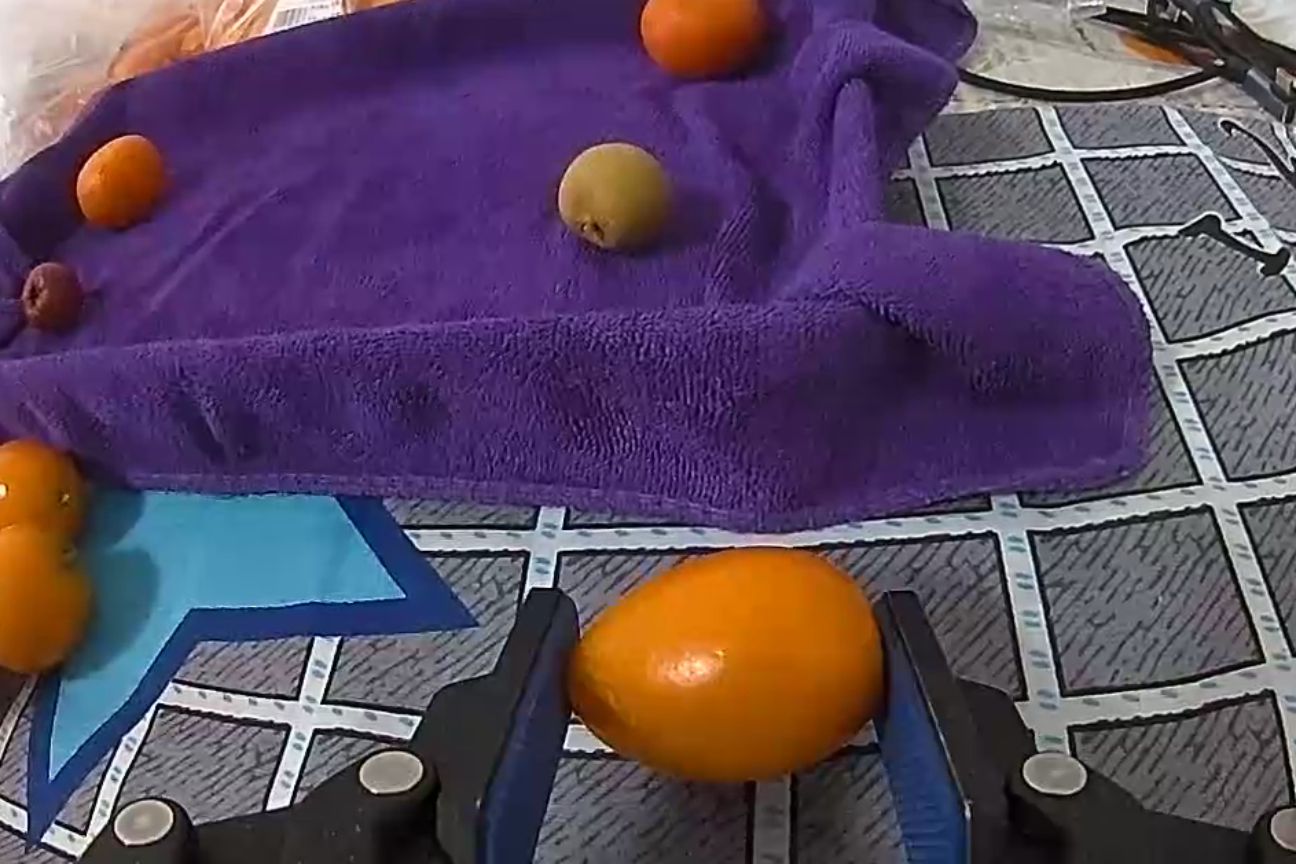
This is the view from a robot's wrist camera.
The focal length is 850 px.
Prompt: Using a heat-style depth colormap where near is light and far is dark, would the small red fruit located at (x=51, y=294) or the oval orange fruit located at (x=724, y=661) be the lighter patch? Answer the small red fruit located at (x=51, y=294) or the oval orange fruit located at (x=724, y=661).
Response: the oval orange fruit

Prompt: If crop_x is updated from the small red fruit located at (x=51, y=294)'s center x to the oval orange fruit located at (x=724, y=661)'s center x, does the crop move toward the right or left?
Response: right

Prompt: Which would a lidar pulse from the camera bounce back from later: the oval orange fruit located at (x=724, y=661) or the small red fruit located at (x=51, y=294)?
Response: the small red fruit

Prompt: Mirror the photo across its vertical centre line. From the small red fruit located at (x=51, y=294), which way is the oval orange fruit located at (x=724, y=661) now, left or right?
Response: left

